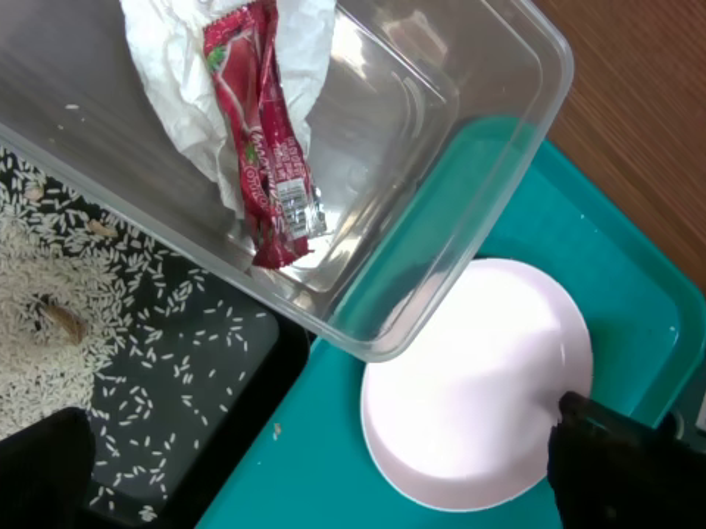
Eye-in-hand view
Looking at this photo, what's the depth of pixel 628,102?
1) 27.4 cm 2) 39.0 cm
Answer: 2
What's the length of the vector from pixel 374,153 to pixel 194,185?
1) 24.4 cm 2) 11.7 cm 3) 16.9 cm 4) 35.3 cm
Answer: 2
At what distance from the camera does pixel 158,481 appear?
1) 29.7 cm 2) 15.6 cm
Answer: 1
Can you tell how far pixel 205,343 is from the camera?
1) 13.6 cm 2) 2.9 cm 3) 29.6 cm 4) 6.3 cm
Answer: 3
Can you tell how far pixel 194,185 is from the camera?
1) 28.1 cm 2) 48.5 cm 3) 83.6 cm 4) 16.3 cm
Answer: 1
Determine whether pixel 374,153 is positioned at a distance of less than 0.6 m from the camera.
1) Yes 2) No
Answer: 1
